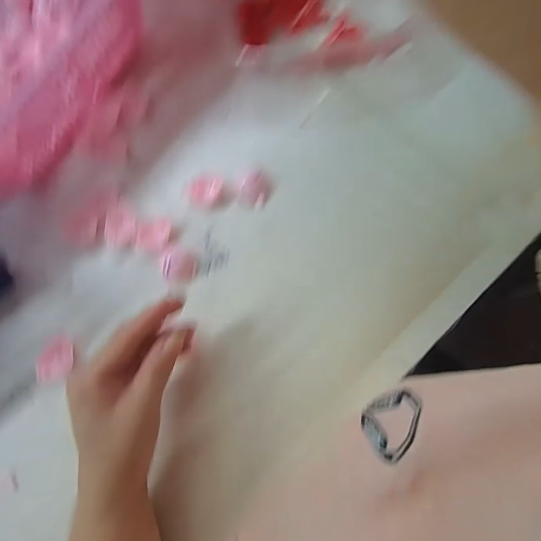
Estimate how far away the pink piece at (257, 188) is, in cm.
32.5
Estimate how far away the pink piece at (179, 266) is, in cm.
31.4
